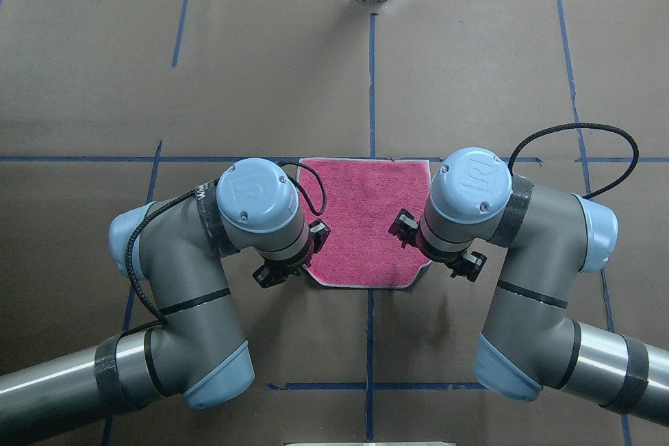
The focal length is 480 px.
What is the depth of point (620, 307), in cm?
79.9
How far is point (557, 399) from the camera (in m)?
0.75
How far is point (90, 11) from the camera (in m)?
1.02
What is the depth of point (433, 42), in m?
0.99
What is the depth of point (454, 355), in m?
0.77
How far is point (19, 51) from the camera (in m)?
0.98
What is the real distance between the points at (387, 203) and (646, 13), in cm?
71.2
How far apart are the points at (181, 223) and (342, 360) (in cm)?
38.5
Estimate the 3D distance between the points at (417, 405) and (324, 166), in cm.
44.3
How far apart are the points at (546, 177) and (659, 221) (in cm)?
21.0
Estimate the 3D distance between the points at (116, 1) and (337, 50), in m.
0.50
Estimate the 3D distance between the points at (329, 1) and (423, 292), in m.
0.66
